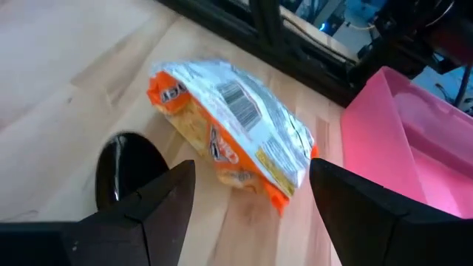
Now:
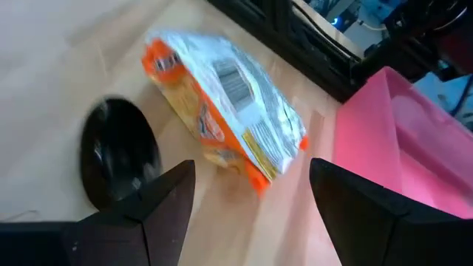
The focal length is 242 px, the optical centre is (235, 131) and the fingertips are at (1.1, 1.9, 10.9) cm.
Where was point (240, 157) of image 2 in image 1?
[256, 176]
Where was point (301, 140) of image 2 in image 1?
[311, 149]
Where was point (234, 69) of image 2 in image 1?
[238, 90]
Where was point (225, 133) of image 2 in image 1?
[238, 154]
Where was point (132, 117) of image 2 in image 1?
[144, 150]
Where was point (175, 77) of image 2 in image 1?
[182, 106]
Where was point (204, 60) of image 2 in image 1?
[209, 85]
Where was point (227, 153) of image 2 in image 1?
[242, 174]
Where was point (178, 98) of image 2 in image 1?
[186, 125]
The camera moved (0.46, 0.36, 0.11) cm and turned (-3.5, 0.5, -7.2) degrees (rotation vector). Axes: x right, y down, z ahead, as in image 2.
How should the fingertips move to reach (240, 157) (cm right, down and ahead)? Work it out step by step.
Match in image 1: (256, 176)
Lens distortion: small
With the camera's turn undone = (256, 176) rotated by (3.5, -0.5, 7.2) degrees = (249, 163)
Shift in x = 249 - 240 = 9 px, too small to triangulate
Estimated depth ~ 13.2 cm
Right of the camera = (x - centre x) * depth / focal length = (240 - 235) * 13.2 / 242 = 0.3 cm
Down from the camera = (y - centre y) * depth / focal length = (157 - 131) * 13.2 / 242 = 1.4 cm
From the fingertips = (right, down, depth) - fingertips = (0.3, 1.4, 13.2) - (1.1, 1.9, 10.9) = (-0.8, -0.5, 2.3) cm
If I closed now, would that point be between the fingertips? no
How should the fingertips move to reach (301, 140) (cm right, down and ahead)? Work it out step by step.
Match in image 1: (311, 149)
Lens distortion: small
With the camera's turn undone = (311, 149) rotated by (3.5, -0.5, 7.2) degrees = (306, 143)
Shift in x = 306 - 301 = 5 px, too small to triangulate
Estimated depth ~ 18.1 cm
Right of the camera = (x - centre x) * depth / focal length = (301 - 235) * 18.1 / 242 = 4.9 cm
Down from the camera = (y - centre y) * depth / focal length = (140 - 131) * 18.1 / 242 = 0.7 cm
From the fingertips = (right, down, depth) - fingertips = (4.9, 0.7, 18.1) - (1.1, 1.9, 10.9) = (3.8, -1.2, 7.2) cm
If I closed now, would that point be between the fingertips? no
